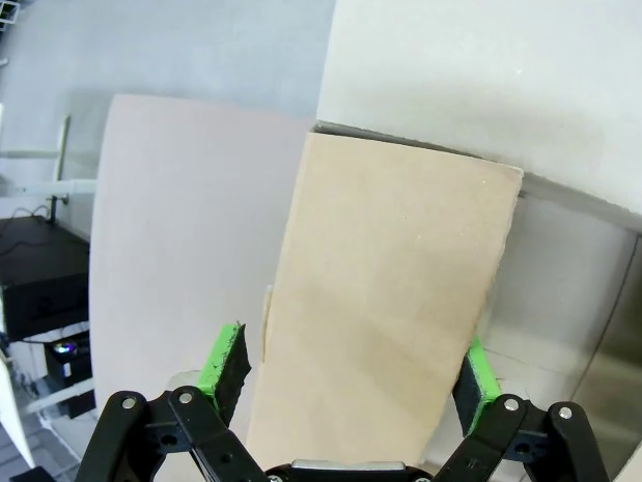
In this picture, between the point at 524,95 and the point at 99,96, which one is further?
the point at 99,96

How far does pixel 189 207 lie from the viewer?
1.238ft

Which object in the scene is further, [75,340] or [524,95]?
[75,340]

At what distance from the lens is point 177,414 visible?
0.088 m

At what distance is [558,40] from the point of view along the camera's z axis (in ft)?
0.409

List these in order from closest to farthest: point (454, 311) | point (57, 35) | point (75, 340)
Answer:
1. point (454, 311)
2. point (75, 340)
3. point (57, 35)

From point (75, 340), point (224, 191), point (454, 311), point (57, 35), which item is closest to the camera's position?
point (454, 311)

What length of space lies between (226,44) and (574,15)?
1494mm

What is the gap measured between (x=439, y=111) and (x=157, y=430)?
16.4 cm

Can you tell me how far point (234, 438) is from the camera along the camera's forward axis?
80 mm

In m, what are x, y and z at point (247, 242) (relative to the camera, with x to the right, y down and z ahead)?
(-0.069, 0.001, 0.350)

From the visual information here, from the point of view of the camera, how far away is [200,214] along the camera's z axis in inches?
14.62

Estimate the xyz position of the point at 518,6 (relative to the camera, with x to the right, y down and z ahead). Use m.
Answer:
(0.088, -0.105, 0.128)

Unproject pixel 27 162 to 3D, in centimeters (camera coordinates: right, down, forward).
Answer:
(-222.3, -60.3, 218.6)

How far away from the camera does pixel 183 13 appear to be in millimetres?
1435

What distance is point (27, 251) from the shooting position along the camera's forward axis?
1363 millimetres

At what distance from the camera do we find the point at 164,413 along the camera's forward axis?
0.303ft

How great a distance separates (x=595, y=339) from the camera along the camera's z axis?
0.227 metres

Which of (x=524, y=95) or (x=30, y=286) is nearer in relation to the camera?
(x=524, y=95)

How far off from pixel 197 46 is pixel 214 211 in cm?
138.8

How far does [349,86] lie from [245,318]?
0.257m

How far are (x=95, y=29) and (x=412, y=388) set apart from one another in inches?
99.95

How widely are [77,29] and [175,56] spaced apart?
121.0cm
